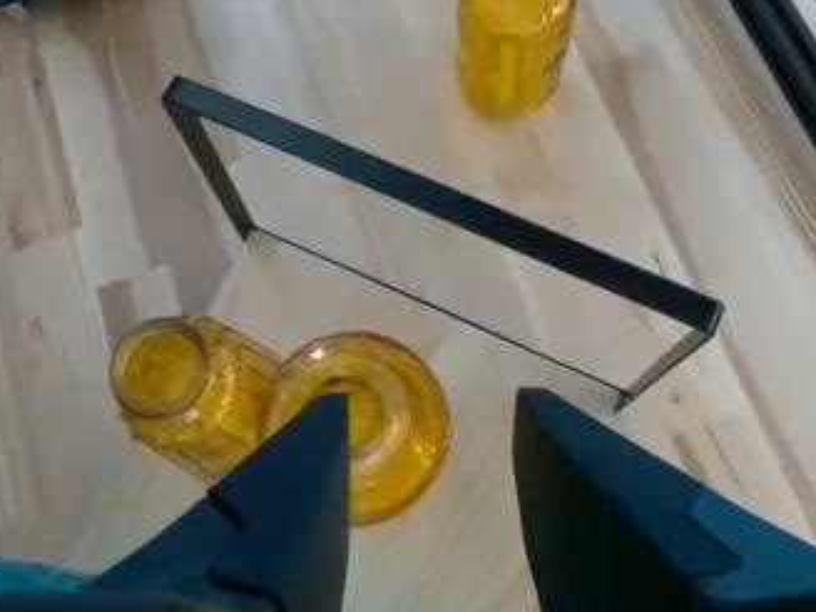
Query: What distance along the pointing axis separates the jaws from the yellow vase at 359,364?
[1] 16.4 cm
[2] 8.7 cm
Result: 1
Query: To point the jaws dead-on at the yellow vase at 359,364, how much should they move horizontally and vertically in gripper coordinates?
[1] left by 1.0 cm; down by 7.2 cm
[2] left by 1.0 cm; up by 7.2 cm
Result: 1
